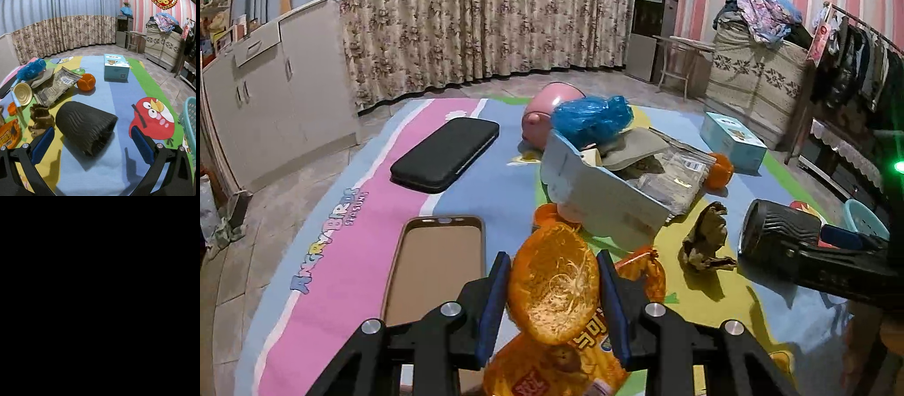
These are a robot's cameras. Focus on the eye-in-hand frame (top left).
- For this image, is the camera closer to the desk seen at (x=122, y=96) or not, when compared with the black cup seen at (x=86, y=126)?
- No.
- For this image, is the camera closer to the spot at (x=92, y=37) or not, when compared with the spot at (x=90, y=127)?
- No.
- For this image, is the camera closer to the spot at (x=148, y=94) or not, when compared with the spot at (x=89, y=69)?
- Yes.
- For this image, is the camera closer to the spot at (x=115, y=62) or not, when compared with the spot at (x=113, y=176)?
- No.
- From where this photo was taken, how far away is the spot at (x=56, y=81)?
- 22.3 cm.
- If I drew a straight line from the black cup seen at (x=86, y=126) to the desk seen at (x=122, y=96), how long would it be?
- 14.7 cm.
